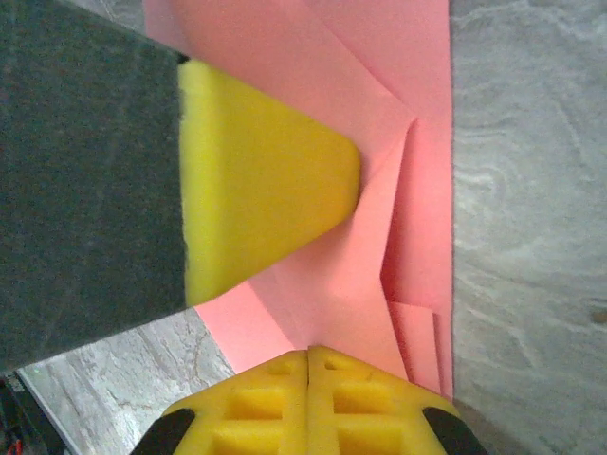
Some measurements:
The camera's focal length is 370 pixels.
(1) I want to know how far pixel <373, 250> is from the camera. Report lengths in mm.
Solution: 76
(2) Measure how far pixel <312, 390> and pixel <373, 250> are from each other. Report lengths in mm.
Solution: 30
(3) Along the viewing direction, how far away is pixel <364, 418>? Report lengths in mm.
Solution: 60
